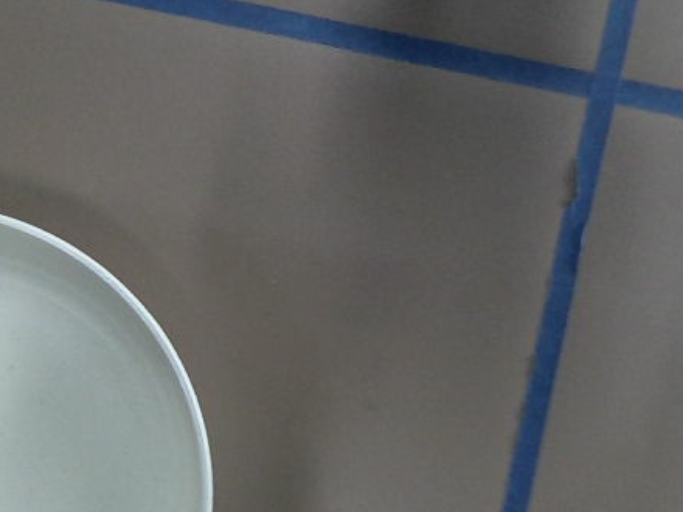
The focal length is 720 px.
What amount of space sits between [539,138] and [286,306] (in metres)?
0.12

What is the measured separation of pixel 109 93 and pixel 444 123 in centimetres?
13.0

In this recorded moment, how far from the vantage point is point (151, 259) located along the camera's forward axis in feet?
0.93

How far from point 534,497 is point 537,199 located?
11.7 centimetres

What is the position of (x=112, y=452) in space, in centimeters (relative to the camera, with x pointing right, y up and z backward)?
(-8.9, -7.7, -28.0)

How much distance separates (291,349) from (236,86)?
0.343ft

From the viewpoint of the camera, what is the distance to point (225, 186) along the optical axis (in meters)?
0.28

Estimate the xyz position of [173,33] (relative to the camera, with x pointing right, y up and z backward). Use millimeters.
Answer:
(-65, 86, -278)

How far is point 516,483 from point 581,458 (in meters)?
0.03

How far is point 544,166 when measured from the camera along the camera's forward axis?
0.28 metres

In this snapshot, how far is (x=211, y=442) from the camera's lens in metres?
0.29

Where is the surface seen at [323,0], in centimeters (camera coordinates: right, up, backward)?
(-0.7, 9.8, -27.6)

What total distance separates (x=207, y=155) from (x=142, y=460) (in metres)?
0.12

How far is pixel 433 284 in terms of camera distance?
0.913ft

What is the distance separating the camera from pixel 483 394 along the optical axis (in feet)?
0.92

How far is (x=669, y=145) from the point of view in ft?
0.90

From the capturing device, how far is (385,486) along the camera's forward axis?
282 millimetres

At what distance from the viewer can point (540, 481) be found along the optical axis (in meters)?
0.28
